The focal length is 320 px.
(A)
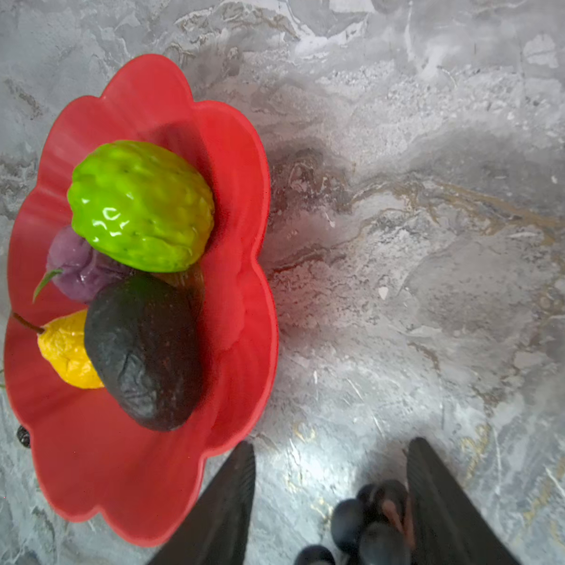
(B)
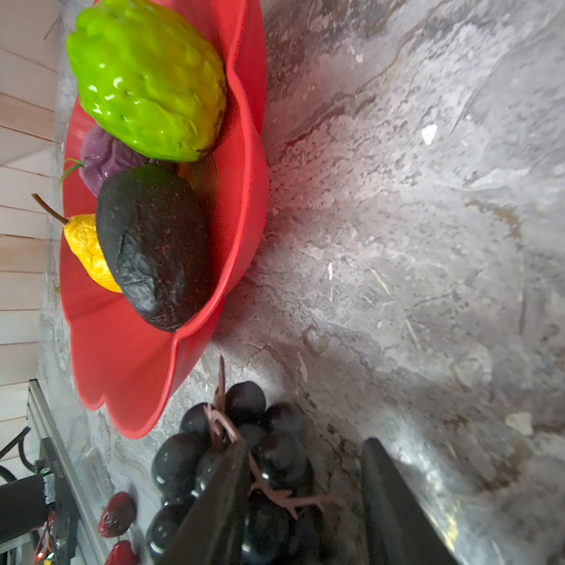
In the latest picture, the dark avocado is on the left.
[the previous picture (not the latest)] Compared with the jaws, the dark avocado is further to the left in the image.
